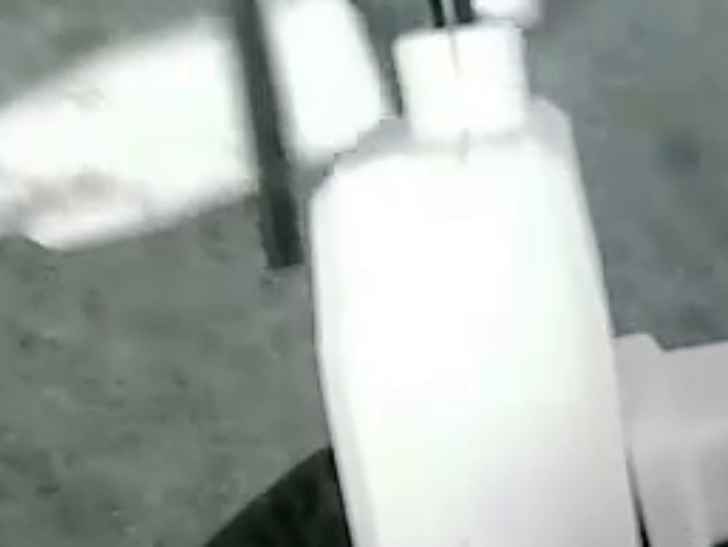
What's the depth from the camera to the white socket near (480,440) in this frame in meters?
Relative to the camera, the white socket near (480,440) sits at a depth of 0.108 metres.
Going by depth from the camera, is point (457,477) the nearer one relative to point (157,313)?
Yes.
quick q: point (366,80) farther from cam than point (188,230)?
No.
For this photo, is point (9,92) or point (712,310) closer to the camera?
Point (9,92) and point (712,310) differ in depth, and the closer of them is point (9,92).
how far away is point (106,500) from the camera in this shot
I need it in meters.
Point (106,500) is at a depth of 0.215 metres.
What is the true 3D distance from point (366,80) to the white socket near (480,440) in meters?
The actual distance between point (366,80) and the white socket near (480,440) is close to 0.080 metres.
